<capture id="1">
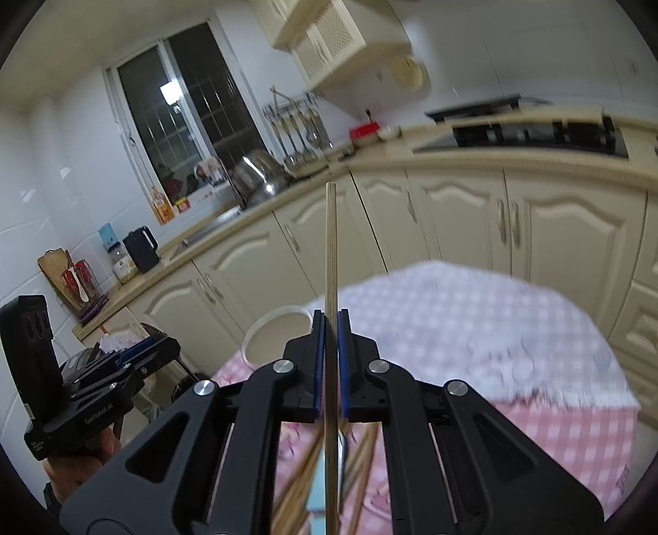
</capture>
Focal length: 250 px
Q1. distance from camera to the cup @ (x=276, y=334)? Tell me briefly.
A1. Approximately 0.264 m.

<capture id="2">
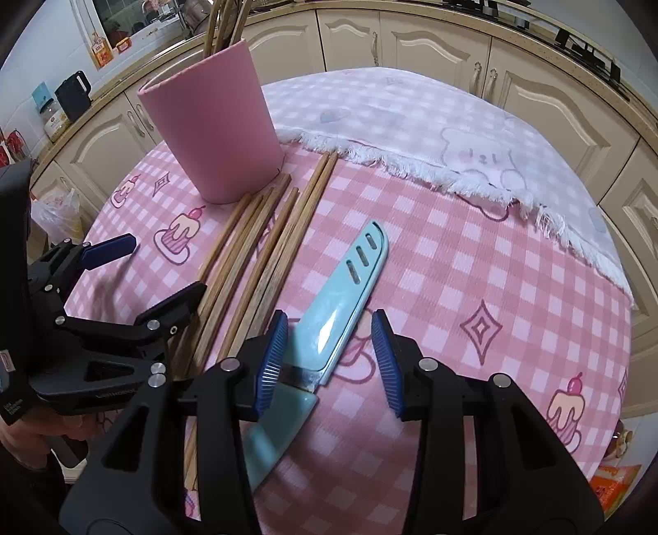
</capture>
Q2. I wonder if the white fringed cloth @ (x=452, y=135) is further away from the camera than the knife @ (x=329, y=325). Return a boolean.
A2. True

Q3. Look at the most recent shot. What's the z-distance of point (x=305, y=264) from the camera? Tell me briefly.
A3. 0.149 m, roughly.

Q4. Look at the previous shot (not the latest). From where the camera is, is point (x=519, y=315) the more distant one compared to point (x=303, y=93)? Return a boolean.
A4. False

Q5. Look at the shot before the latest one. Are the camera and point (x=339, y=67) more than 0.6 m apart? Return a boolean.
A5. True

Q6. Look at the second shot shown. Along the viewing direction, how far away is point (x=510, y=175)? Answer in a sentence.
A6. I'd say 0.162 m.

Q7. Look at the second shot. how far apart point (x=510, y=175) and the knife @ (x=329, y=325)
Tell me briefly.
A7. Around 0.181 m, point to point.

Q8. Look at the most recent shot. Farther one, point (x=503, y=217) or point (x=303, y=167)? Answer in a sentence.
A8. Point (x=303, y=167) is farther.

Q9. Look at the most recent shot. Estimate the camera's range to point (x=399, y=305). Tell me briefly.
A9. About 0.130 m from the camera.

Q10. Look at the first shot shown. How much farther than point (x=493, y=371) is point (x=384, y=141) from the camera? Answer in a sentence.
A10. Point (x=384, y=141) is farther by 1.343 m.

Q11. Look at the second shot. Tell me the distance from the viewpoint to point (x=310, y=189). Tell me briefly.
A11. Looks like 0.176 m.

